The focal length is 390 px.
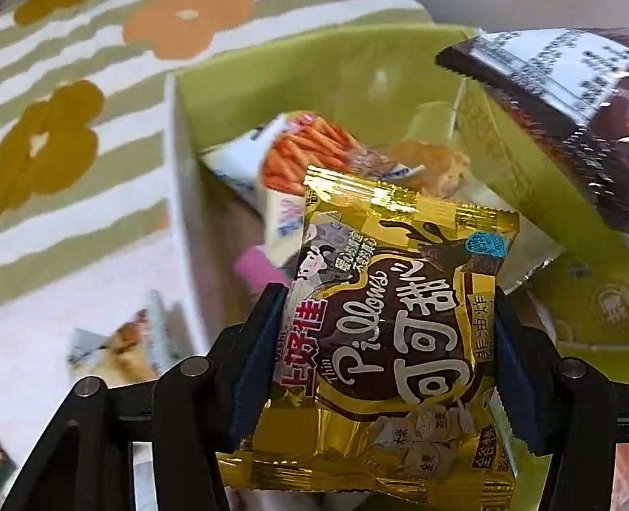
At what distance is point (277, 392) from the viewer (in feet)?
0.336

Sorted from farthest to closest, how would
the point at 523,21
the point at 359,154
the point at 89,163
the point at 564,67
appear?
1. the point at 523,21
2. the point at 89,163
3. the point at 359,154
4. the point at 564,67

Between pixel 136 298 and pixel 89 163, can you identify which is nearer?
pixel 136 298

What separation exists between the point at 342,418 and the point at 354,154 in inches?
6.24

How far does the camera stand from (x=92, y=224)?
0.500 m

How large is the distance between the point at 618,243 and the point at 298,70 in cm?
25.2

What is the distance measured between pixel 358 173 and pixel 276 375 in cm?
14.1

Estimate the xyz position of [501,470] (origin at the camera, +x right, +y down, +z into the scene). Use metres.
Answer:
(0.050, 0.065, 0.091)

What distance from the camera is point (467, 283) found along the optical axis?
4.20 inches

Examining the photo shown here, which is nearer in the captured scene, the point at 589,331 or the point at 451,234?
the point at 451,234

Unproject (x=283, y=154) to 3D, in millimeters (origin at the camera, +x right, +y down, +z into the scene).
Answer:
(-18, -56, 213)

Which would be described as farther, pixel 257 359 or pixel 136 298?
pixel 136 298

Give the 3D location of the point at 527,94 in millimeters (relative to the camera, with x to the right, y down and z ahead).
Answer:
(58, -44, 90)

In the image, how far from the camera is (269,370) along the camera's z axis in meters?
0.100

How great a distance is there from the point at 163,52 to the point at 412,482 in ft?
2.509

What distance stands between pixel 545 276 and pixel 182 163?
0.899 ft

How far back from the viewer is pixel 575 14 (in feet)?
1.662

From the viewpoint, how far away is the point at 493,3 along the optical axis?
2.227 ft

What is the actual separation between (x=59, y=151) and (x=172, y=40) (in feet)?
1.000

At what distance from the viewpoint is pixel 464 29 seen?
25.6 cm

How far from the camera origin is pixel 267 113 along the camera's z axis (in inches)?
10.60

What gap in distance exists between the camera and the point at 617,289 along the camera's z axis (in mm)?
204

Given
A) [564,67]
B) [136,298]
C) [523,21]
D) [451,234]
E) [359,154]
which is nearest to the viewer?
[564,67]
